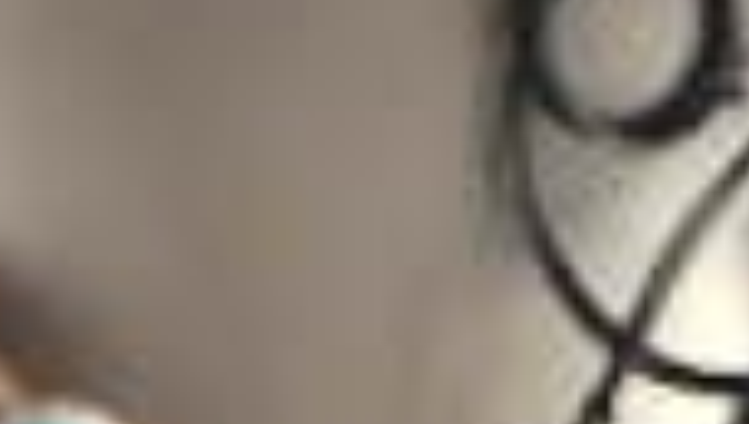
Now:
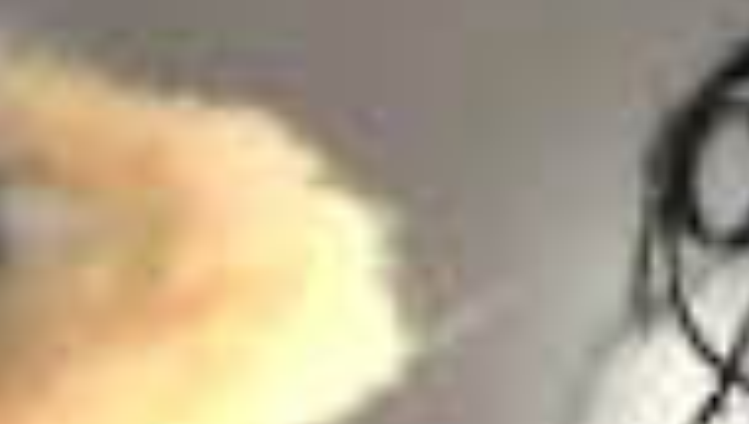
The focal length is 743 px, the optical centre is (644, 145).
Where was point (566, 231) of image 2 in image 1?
[348, 142]
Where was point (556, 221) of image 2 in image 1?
[320, 133]
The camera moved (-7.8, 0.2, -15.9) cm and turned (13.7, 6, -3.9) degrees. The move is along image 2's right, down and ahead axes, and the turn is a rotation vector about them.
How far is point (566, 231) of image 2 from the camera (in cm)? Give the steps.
In image 1: (348, 142)
Lens distortion: too large to triangulate
Depth ≈ 36.1 cm
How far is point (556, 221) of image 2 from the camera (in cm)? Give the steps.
In image 1: (320, 133)
Lens distortion: too large to triangulate
Depth ≈ 35.7 cm
